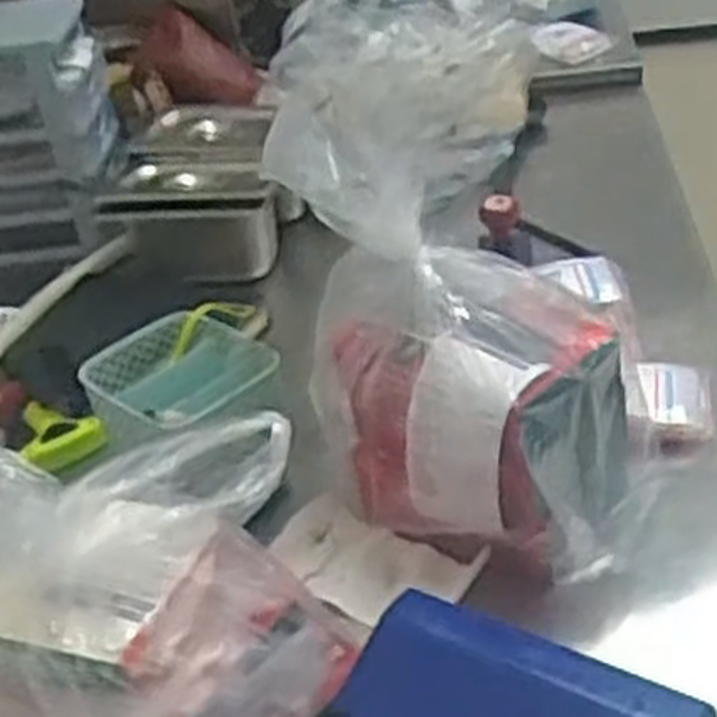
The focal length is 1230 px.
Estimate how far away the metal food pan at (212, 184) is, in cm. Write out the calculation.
Edge pixels: (97, 203), (303, 204)
Real size ≈ 21.3 cm
Size in pixels = √((303 - 97)² + (204 - 203)²) = 206 px
Depth = focal length · real size / size in pixels = 1230 · 21.3 / 206 = 127.2 cm
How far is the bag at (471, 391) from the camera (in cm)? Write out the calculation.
Edge pixels: (471, 251), (473, 545)
Real size ≈ 20.6 cm
Size in pixels = √((473 - 471)² + (545 - 251)²) = 294 px
Depth = focal length · real size / size in pixels = 1230 · 20.6 / 294 = 86.2 cm
